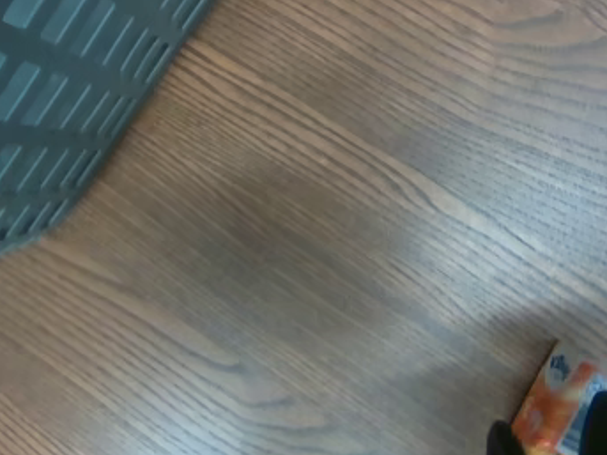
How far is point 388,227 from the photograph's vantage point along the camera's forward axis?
0.36 metres

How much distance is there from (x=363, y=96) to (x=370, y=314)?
0.441 ft

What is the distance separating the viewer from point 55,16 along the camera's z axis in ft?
0.70

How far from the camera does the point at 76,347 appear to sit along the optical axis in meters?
0.38

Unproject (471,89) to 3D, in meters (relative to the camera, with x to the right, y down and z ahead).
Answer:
(0.100, -0.082, 0.348)

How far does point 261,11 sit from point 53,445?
32.3 centimetres

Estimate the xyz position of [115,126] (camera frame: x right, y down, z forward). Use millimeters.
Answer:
(-115, -62, 345)

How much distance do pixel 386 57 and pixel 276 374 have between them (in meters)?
0.21

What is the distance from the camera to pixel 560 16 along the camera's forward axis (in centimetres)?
34.1

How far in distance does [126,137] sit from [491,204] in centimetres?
23.4

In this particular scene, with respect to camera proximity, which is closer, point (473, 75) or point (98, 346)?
point (473, 75)

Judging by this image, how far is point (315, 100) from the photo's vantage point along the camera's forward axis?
0.36 metres

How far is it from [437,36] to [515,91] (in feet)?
0.18

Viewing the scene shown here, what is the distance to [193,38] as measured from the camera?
14.36 inches

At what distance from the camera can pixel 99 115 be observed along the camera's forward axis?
12.15 inches

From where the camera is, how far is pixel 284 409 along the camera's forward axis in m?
0.37

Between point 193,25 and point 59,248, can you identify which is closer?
point 193,25

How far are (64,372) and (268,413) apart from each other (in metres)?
0.14

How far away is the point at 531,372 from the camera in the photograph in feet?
1.15

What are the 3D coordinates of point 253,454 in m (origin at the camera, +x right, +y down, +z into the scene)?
(-0.033, 0.147, 0.373)

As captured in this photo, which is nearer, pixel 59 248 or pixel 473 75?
pixel 473 75
